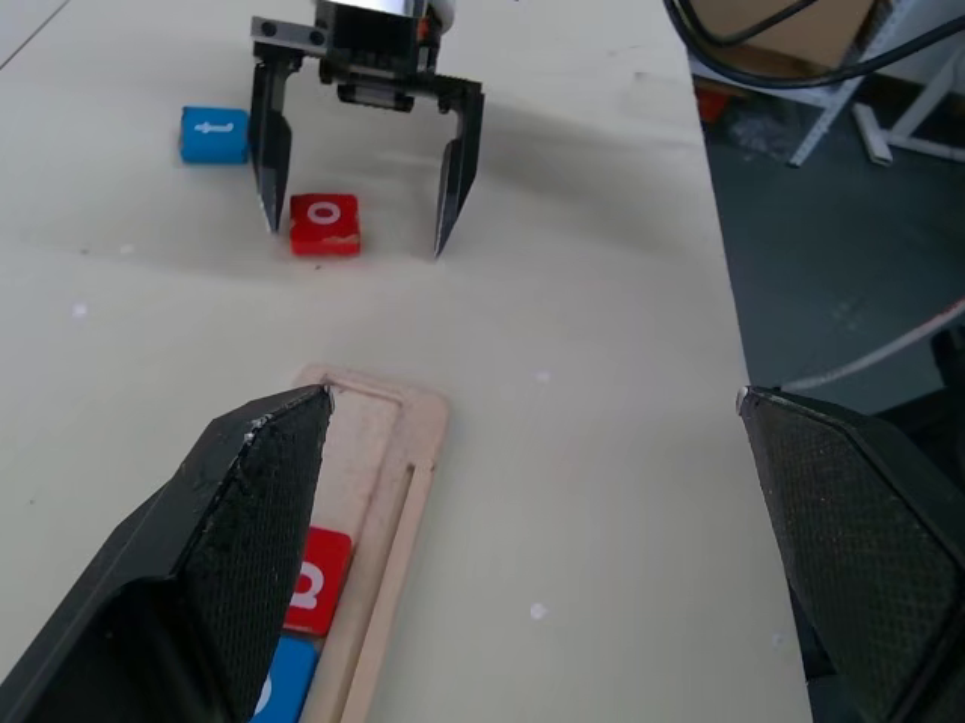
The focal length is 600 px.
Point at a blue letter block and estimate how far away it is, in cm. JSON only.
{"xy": [213, 131], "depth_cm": 27.7}
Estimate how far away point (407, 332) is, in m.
0.25
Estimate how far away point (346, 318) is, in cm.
25.0
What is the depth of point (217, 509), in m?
0.06
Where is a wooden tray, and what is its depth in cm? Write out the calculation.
Pixel: (386, 428)
Opposite edges: (371, 379), (375, 685)
Size in the image = sqrt((375 - 371)**2 + (685 - 379)**2) = 306 px
True size ~ 10.6 cm
Distance = focal length * true size / size in the image = 600 * 10.6 / 306 = 20.8 cm
